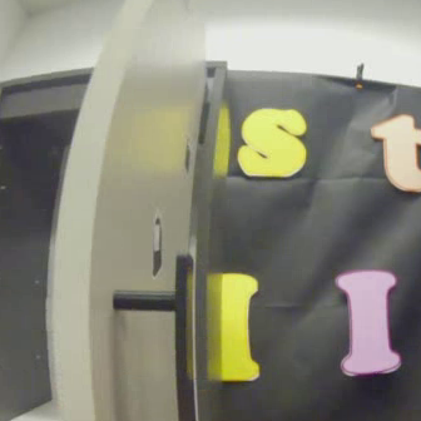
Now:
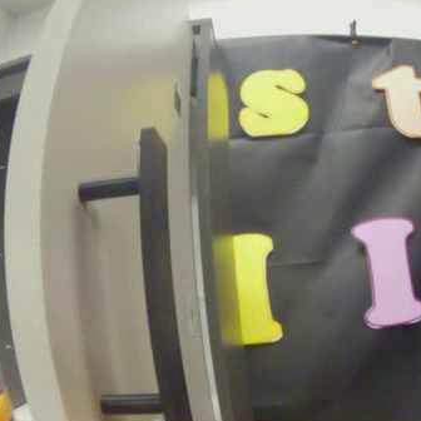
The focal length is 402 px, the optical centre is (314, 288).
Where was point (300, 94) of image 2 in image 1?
[299, 137]
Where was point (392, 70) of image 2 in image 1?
[393, 119]
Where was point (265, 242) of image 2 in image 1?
[250, 283]
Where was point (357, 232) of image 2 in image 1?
[341, 281]
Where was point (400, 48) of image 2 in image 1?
[403, 96]
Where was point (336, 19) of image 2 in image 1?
[344, 60]
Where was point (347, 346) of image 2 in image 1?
[321, 390]
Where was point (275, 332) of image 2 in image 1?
[252, 371]
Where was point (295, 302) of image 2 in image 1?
[274, 344]
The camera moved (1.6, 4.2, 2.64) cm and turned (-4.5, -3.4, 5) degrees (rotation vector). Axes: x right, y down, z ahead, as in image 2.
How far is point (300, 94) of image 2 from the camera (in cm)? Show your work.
Match in image 1: (299, 137)
Lens distortion: too large to triangulate
Depth ≈ 95.2 cm
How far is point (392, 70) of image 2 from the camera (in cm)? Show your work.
Match in image 1: (393, 119)
Lens distortion: too large to triangulate
Depth ≈ 94.2 cm
